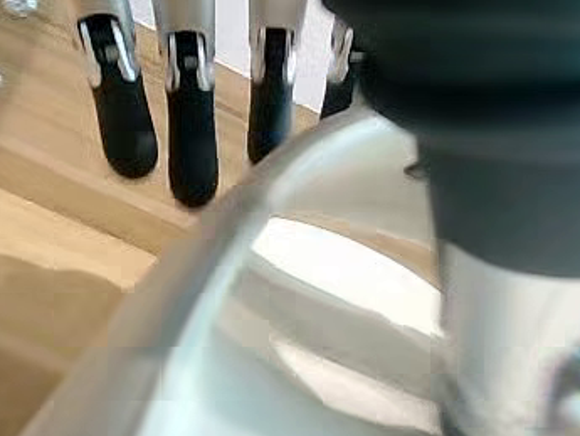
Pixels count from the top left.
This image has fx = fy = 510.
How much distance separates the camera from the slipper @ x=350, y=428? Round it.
11 centimeters
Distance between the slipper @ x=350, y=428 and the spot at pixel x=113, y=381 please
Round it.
6 centimeters
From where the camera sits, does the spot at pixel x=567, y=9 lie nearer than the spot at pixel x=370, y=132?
Yes
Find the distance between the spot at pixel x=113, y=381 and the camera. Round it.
6 centimeters
